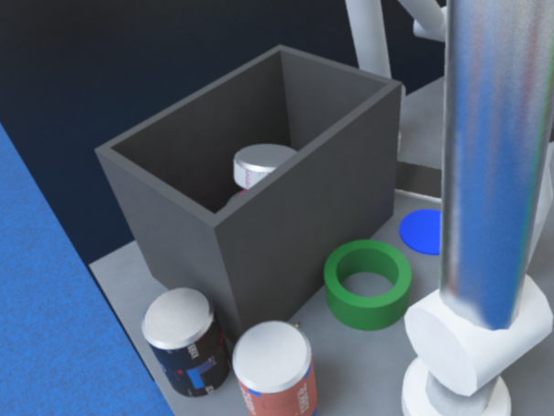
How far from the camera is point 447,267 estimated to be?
1.135 ft

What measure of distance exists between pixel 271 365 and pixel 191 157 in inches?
11.76

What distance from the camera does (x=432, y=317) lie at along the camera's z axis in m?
0.369

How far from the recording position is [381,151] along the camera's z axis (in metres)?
0.601

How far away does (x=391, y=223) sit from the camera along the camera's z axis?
70.4 cm

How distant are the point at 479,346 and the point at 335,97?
391 millimetres

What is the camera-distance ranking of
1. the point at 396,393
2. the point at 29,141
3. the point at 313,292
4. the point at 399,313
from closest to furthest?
the point at 396,393
the point at 399,313
the point at 313,292
the point at 29,141

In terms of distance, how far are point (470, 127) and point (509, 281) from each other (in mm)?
125

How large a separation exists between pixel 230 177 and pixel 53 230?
159.4 cm

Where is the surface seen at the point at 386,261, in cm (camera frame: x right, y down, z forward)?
(14.0, 6.8, 61.0)

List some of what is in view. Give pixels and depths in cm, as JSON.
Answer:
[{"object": "can", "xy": [277, 378], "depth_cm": 43.2}]

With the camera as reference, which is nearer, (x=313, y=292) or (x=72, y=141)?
(x=313, y=292)

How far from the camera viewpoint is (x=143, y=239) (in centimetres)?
60.4

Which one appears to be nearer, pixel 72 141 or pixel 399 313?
pixel 399 313

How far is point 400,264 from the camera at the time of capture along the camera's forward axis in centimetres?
58.6

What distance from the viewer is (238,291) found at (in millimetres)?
493

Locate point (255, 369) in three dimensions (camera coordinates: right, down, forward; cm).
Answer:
(-1.9, 14.7, 44.1)

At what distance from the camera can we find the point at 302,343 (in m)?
0.454
